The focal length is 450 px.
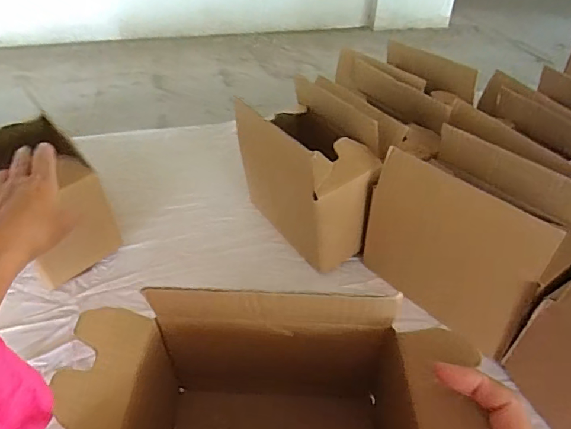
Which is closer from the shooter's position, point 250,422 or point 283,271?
point 250,422

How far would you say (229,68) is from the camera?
106.77 inches

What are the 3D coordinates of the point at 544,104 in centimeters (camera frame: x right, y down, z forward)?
(29.2, -12.4, 51.3)

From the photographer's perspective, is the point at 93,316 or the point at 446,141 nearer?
the point at 93,316

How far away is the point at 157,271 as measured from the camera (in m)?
0.56

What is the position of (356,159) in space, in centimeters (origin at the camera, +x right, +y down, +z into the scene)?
(7.6, -5.9, 48.9)

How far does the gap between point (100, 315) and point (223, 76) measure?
97.91 inches

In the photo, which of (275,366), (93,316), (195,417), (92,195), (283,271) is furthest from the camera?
(283,271)

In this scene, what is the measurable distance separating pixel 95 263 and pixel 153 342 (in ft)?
0.86

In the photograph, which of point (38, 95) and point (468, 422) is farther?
point (38, 95)

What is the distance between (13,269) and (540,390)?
44.9cm

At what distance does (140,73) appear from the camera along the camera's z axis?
268.5 centimetres

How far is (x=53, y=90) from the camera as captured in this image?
2542 mm

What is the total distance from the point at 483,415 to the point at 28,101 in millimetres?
2760

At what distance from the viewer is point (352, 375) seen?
0.43 m

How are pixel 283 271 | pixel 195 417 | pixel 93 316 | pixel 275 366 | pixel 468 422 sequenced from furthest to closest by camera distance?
pixel 283 271 > pixel 275 366 > pixel 195 417 > pixel 93 316 > pixel 468 422

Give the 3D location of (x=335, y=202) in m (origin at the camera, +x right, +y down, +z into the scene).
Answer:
(0.052, -0.013, 0.474)

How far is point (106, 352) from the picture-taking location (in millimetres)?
303

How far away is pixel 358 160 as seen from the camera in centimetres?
48.9

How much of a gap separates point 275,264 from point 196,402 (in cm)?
19.9

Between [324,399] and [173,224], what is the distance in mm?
324

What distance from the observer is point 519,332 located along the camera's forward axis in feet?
1.35

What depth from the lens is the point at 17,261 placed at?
32.5 centimetres
